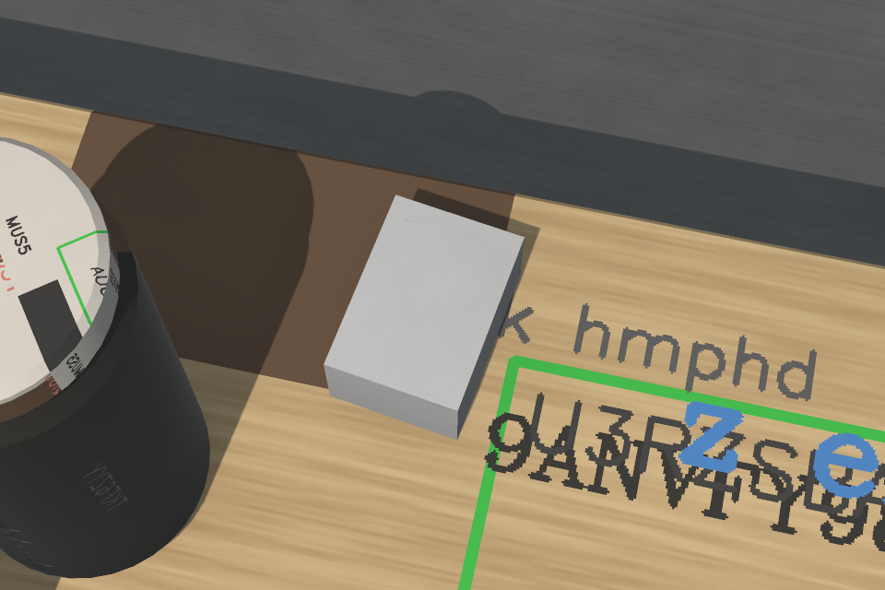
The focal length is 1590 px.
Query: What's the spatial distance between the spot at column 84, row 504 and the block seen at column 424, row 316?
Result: ~4.5 in
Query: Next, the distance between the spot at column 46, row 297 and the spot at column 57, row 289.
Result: ~0.1 in
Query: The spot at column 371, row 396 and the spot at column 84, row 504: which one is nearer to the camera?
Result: the spot at column 84, row 504
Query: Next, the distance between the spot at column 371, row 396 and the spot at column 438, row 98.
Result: ~20.7 in
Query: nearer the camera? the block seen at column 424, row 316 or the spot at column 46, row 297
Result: the spot at column 46, row 297
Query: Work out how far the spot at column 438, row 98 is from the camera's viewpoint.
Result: ~37.8 in
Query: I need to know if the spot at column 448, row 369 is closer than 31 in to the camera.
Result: yep
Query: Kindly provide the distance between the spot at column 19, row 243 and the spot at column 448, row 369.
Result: ~5.8 in
